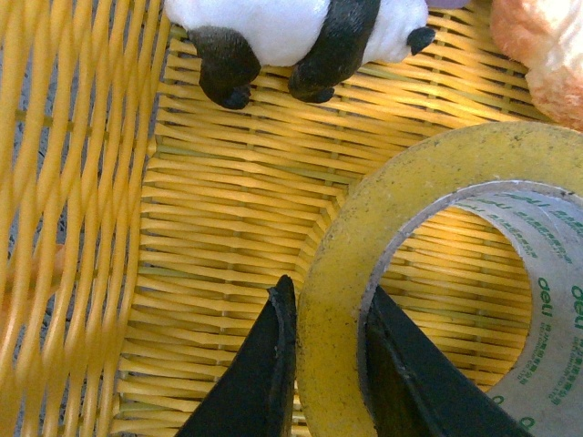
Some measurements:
Depth to pixel 379,340, please. No need to be exact. Answer: 3 inches
Report the depth value at pixel 112,272. No need to be exact. Answer: 5 inches
Say the depth of pixel 118,290. No need to be exact. Answer: 5 inches
how far is pixel 118,290 from pixel 281,20 in real life
No need to be exact. Answer: 4 inches
Please tell me the depth of pixel 184,128 as seen from the camera. No need to be exact. Answer: 5 inches
